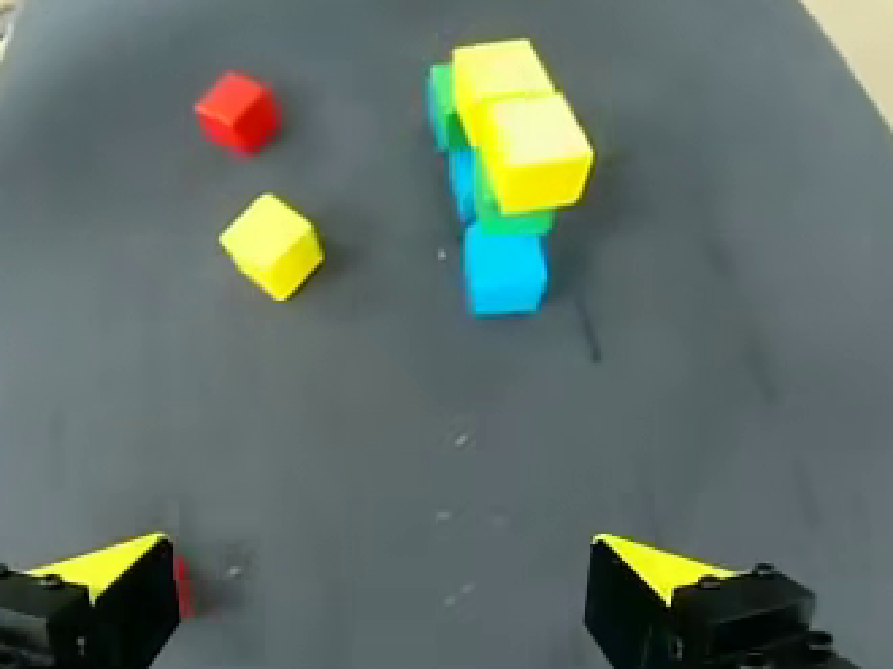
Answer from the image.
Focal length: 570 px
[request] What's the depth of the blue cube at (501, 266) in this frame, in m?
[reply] 0.230 m
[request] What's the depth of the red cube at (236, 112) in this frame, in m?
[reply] 0.272 m
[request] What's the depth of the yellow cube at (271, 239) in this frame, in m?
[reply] 0.242 m
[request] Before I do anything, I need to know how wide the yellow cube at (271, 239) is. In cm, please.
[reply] 4.1 cm
